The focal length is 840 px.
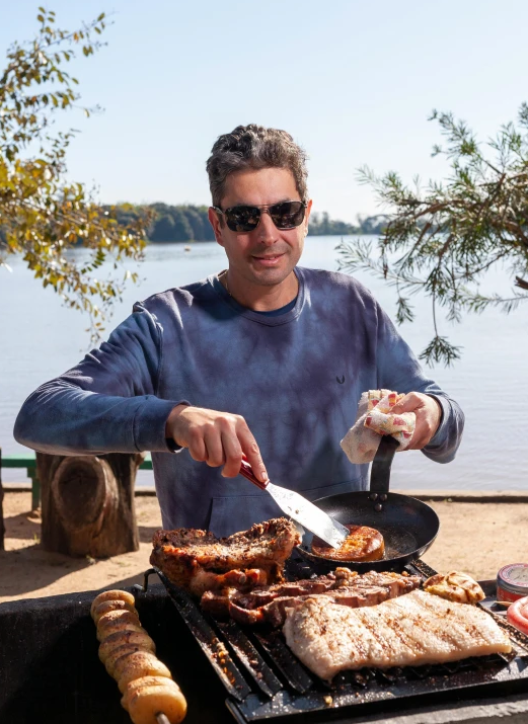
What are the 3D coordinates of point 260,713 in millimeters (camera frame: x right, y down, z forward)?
(-6, 743, 1783)

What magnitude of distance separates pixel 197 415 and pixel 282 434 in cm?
87

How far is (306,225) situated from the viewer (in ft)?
10.6

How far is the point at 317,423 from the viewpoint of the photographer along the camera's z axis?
3177 millimetres

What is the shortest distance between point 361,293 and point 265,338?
0.49 m

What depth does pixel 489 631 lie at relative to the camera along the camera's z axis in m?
1.98

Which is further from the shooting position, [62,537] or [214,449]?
[62,537]

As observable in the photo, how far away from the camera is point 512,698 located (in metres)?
1.89

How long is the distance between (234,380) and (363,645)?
1357 millimetres

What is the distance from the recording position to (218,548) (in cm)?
246

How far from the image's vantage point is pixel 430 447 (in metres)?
3.07

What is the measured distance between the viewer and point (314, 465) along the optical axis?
3.17 meters

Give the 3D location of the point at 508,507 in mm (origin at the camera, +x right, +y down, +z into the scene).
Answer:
(2204, 1317, 7623)

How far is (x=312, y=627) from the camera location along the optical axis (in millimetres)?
2009

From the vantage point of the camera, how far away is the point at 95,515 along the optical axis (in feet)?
21.4

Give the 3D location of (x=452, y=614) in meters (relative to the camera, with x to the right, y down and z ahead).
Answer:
(0.46, 0.62, 2.08)

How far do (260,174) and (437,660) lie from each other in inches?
69.2

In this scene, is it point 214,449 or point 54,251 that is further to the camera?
point 54,251

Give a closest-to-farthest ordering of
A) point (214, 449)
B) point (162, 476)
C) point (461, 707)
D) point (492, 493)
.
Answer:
point (461, 707) → point (214, 449) → point (162, 476) → point (492, 493)

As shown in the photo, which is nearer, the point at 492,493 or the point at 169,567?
the point at 169,567

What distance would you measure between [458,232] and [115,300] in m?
4.17

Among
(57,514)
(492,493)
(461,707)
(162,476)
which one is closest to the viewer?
(461,707)

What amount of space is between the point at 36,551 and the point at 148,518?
1.16 m
